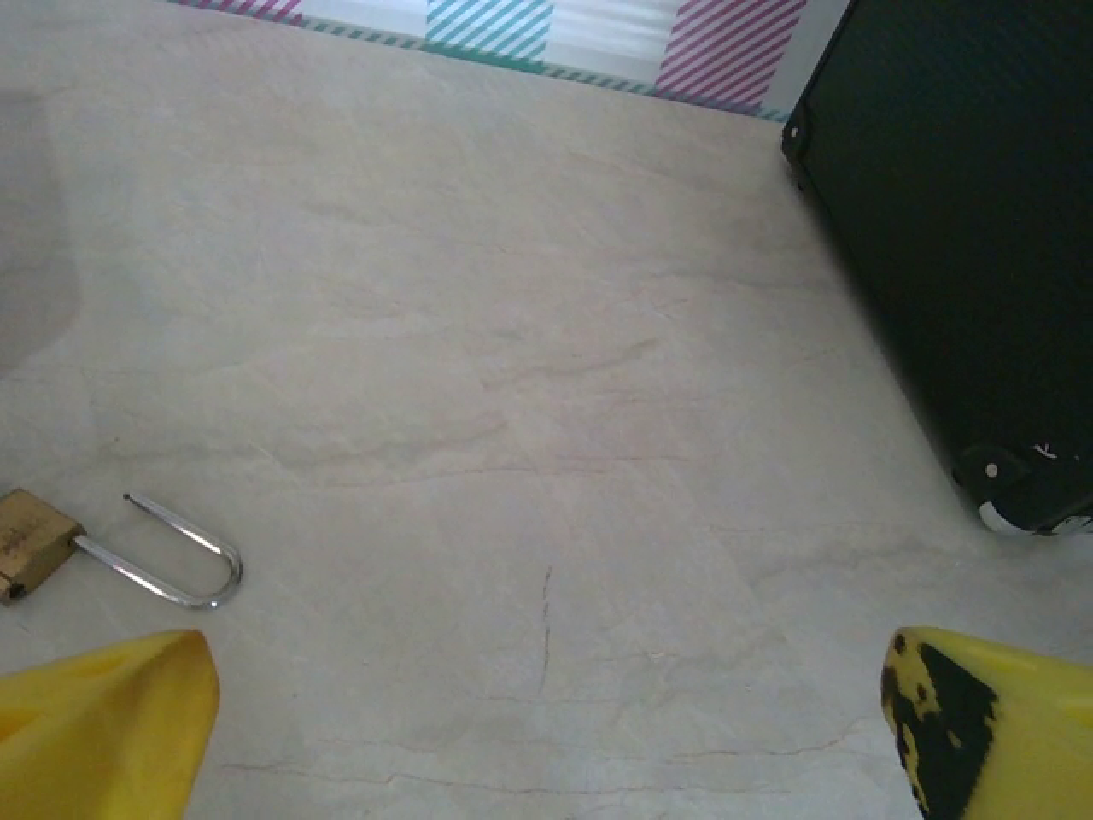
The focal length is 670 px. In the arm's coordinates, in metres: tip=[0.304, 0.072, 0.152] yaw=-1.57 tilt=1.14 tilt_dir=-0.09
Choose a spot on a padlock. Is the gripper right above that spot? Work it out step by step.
Padlock: at (29, 540)
Spot straight below the gripper: (457, 816)
Error right in the image ≈ -0.143 m
Error up in the image ≈ 0.070 m
Image right, in the arm's axes = (cos(yaw), sin(yaw)) = (cos(-1.57), sin(-1.57)) = (0.001, -1.000)
Image up, in the arm's axes = (-sin(yaw), cos(yaw)) = (1.000, 0.001)
Move = error right × image right + error up × image up = -0.143 × (0.001, -1.000) + 0.070 × (1.000, 0.001) = (0.070, 0.143) m
Goal = tip + move = (0.304, 0.072) + (0.070, 0.143) = (0.374, 0.215) m
Distance to move = √(0.070² + 0.143²) = 0.159 m
Lined up (within 0.02 m)? 0.159 ≥ 0.02, so no
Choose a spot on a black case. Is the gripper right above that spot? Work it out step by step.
Black case: at (957, 224)
Spot straight below the gripper: (457, 816)
Error right in the image ≈ 0.206 m
Error up in the image ≈ 0.230 m
Image right, in the arm's axes = (cos(yaw), sin(yaw)) = (cos(-1.57), sin(-1.57)) = (0.001, -1.000)
Image up, in the arm's axes = (-sin(yaw), cos(yaw)) = (1.000, 0.001)
Move = error right × image right + error up × image up = 0.206 × (0.001, -1.000) + 0.230 × (1.000, 0.001) = (0.230, -0.206) m
Goal = tip + move = (0.304, 0.072) + (0.230, -0.206) = (0.534, -0.134) m
Distance to move = √(0.230² + (-0.206)²) = 0.309 m
Lined up (within 0.02 m)? 0.309 ≥ 0.02, so no
